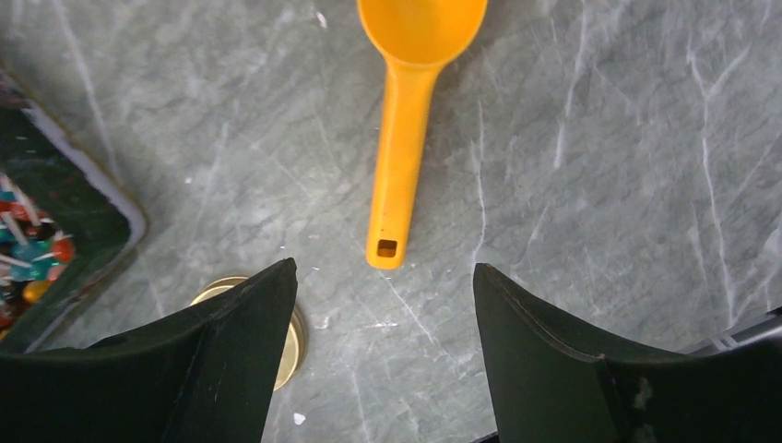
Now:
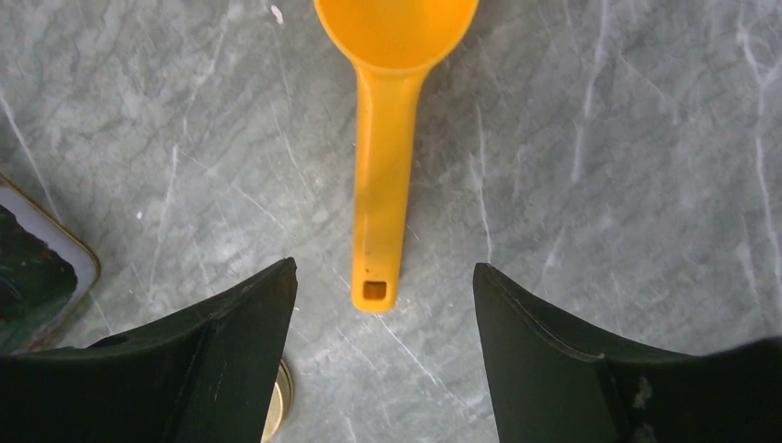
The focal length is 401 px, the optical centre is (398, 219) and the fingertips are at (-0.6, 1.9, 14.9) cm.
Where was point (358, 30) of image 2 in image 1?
[390, 32]
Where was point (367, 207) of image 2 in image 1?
[387, 175]
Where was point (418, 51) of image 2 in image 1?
[436, 51]
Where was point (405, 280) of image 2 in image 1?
[411, 246]
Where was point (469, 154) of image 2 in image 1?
[471, 141]
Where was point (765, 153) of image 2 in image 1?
[710, 153]
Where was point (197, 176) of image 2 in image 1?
[242, 149]
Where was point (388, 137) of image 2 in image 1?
[407, 120]
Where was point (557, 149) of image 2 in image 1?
[542, 141]
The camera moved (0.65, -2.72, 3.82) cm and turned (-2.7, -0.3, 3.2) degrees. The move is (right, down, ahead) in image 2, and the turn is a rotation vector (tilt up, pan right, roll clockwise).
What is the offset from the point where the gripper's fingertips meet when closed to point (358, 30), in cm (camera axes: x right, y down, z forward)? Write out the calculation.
Same point in image 1: (390, 32)
Lens distortion: small
With the camera's turn undone = (390, 32) rotated by (2.7, 0.3, -3.2) degrees = (381, 9)
Shift in x = 381 − 358 = 23 px
Pixels from centre = 381 − 398 = -17 px
Depth = (focal length × move right − pixels from centre × move ahead) ÷ shift = (401 × 0.65 − (-17) × 3.82) ÷ 23 = (260.65 − (-64.94)) ÷ 23 = 325.59 ÷ 23 = 14.2 cm
Right of the camera = (x − centre x) × depth ÷ focal length = (358 − 398) × 14.2 ÷ 401 = -1.4 cm
Down from the camera = (y − centre y) × depth ÷ focal length = (30 − 219) × 14.2 ÷ 401 = -6.7 cm
From the fingertips = (right, down, depth) − fingertips = (-1.4, -6.7, 14.2) − (-0.6, 1.9, 14.9) = (-0.8, -8.6, -0.7) cm
Would closing now pinch that exact spot? no
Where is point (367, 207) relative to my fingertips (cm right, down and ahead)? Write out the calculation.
Same point in image 1: (387, 175)
Lens distortion: small
With the camera's turn undone = (387, 175) rotated by (2.7, 0.3, -3.2) degrees = (386, 156)
Shift in y = 156 − 207 = -51 px
Pixels from centre = 156 − 219 = -63 px
Depth = (focal length × move down − pixels from centre × move ahead) ÷ shift = (401 × (-2.72) − (-63) × 3.82) ÷ (-51) = (-1090.72 − (-240.66)) ÷ (-51) = -850.06 ÷ (-51) = 16.7 cm
Right of the camera = (x − centre x) × depth ÷ focal length = (367 − 398) × 16.7 ÷ 401 = -1.3 cm
Down from the camera = (y − centre y) × depth ÷ focal length = (207 − 219) × 16.7 ÷ 401 = -0.5 cm
From the fingertips = (right, down, depth) − fingertips = (-1.3, -0.5, 16.7) − (-0.6, 1.9, 14.9) = (-0.7, -2.4, 1.8) cm
Would closing now pinch that exact spot? no
